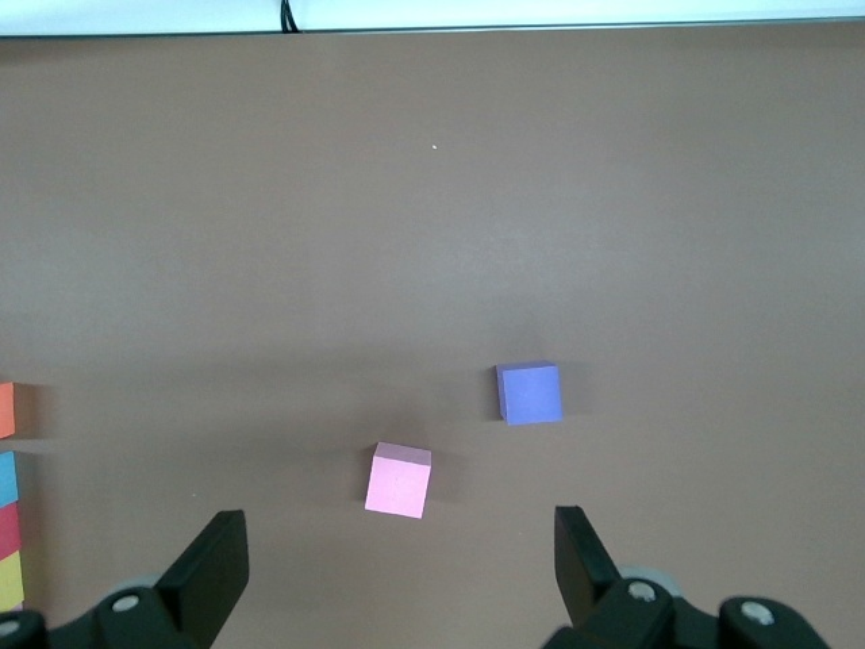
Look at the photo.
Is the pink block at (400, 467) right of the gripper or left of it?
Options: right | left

left

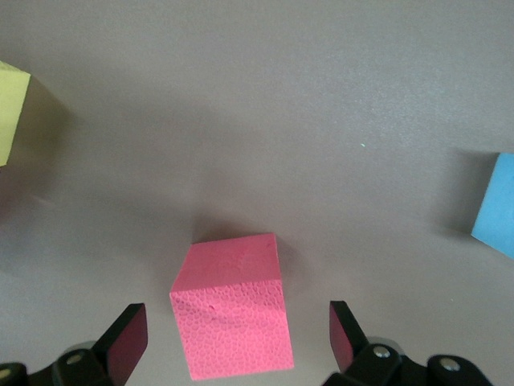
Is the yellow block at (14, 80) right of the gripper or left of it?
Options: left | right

left

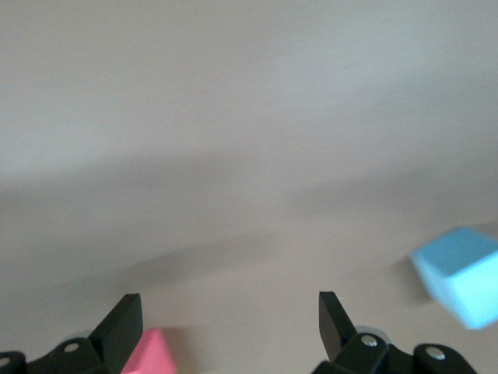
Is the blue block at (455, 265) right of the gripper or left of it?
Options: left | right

right

